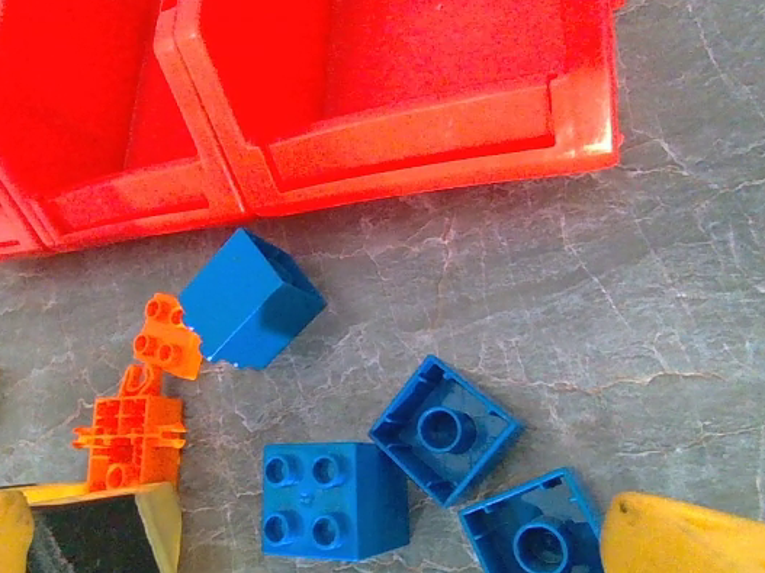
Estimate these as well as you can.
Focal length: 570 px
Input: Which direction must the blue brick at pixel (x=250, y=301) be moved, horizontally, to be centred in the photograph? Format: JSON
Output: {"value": "right"}
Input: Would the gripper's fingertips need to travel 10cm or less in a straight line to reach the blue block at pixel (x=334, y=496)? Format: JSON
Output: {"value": true}
